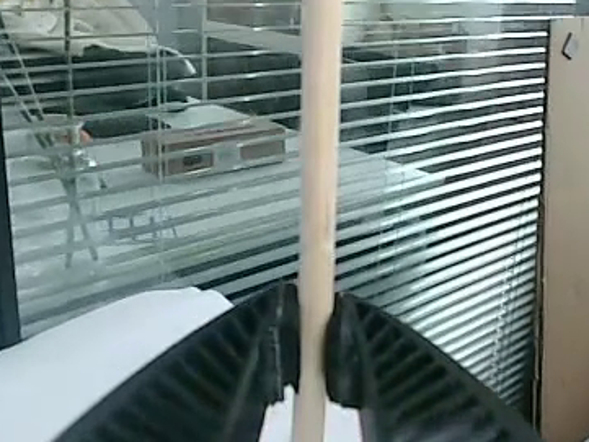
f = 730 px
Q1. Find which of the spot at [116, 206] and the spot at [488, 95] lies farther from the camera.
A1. The spot at [488, 95]

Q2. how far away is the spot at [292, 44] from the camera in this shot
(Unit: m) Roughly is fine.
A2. Roughly 0.76m

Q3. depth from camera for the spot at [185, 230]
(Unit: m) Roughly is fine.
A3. Roughly 0.75m

